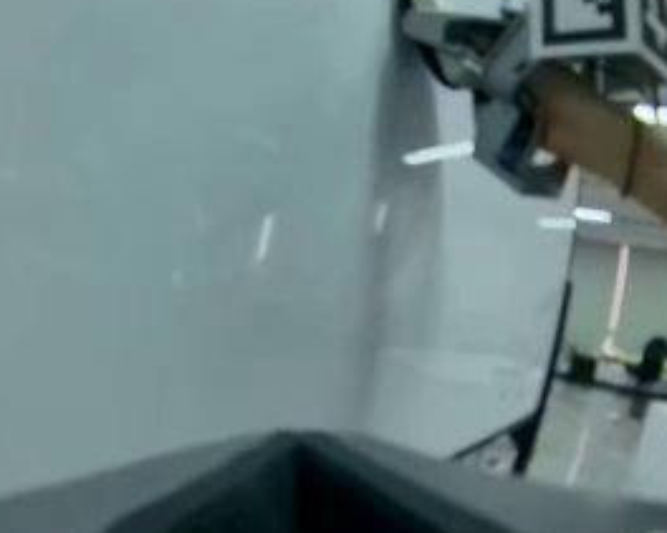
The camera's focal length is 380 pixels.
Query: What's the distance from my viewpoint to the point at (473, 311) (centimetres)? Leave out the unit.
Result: 48.9
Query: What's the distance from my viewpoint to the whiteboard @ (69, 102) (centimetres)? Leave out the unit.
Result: 15.3
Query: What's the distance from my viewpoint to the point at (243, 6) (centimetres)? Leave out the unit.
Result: 21.0
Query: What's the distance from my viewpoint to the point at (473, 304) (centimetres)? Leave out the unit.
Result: 48.3
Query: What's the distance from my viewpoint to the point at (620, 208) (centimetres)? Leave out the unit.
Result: 424.1
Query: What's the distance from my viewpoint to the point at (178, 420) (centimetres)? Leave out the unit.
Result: 22.0
